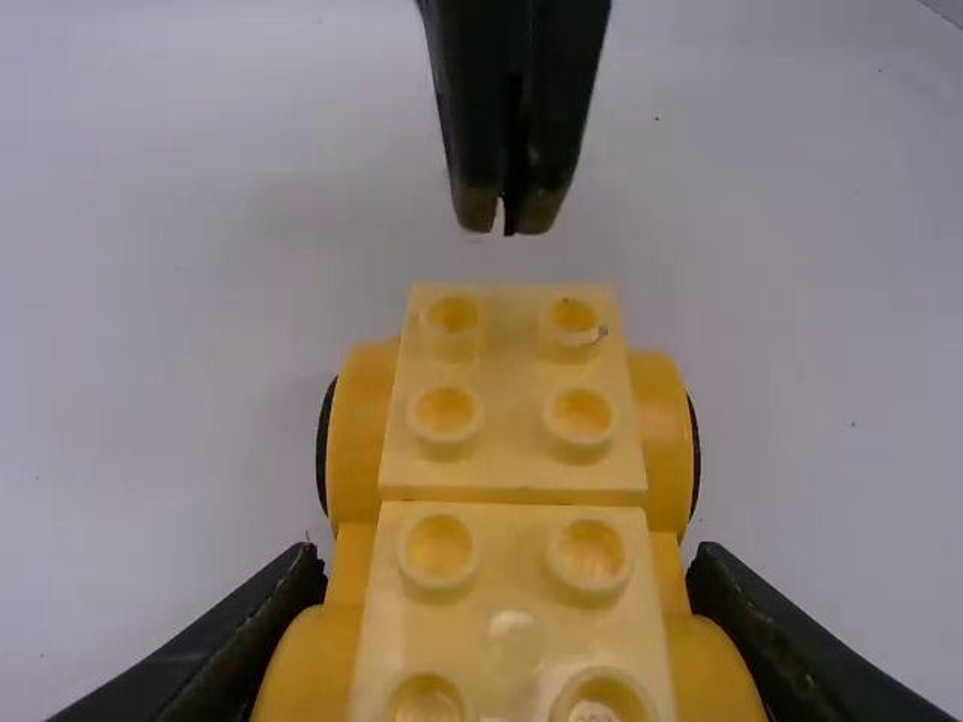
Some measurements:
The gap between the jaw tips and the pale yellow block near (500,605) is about 3.5 cm.
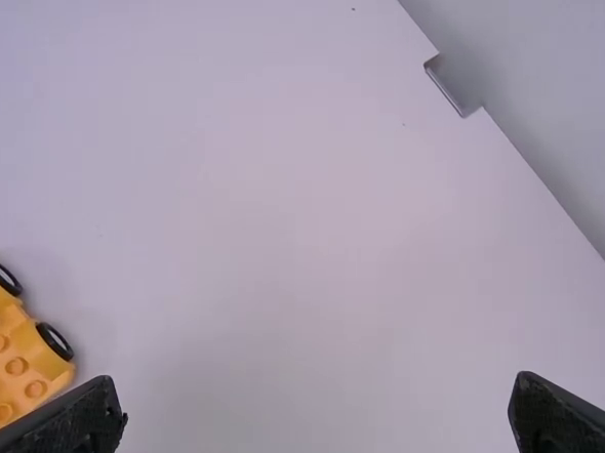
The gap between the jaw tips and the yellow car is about 19.3 cm.
